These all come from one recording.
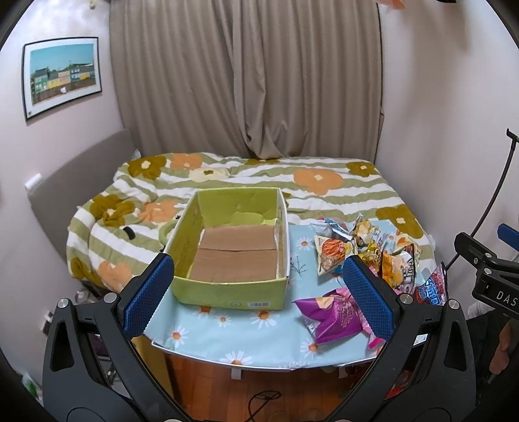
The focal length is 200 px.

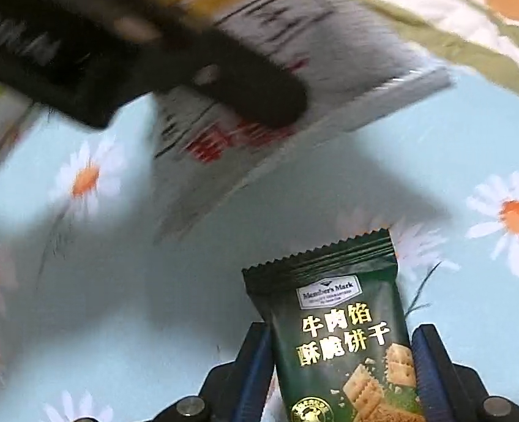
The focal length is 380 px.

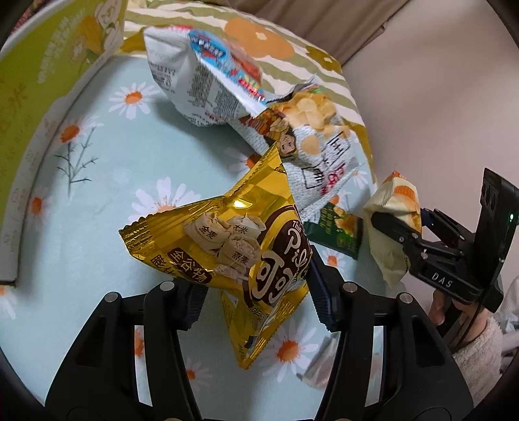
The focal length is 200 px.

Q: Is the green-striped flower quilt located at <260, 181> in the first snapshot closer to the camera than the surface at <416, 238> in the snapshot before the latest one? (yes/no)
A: No.
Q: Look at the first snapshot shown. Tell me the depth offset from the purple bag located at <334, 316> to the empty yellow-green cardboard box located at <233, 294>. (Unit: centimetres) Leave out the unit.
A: 7.3
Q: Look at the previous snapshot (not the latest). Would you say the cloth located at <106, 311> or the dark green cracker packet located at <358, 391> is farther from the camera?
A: cloth
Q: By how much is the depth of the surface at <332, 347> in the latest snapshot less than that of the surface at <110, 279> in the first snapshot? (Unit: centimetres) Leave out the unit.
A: 55.1
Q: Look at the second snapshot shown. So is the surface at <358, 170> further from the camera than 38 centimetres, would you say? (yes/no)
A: No.
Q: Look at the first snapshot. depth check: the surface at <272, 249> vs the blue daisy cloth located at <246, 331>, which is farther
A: surface at <272, 249>
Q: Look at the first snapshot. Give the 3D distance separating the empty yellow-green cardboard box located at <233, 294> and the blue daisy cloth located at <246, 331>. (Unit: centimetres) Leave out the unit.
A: 9.4
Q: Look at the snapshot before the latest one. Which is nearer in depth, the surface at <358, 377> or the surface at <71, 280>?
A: surface at <358, 377>
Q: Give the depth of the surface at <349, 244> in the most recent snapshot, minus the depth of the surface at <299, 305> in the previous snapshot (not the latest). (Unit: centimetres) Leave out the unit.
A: 10.5
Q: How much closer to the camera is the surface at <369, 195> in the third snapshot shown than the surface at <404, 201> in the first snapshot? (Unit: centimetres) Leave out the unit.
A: 82.5
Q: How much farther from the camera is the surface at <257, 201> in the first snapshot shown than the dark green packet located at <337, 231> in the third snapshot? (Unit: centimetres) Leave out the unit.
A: 37.5
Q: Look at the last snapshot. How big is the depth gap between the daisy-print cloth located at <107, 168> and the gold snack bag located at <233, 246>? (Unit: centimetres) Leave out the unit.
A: 5.5
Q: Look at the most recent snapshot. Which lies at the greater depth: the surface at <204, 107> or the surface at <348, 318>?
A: surface at <204, 107>
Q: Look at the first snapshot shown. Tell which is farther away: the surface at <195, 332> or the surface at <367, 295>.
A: surface at <195, 332>
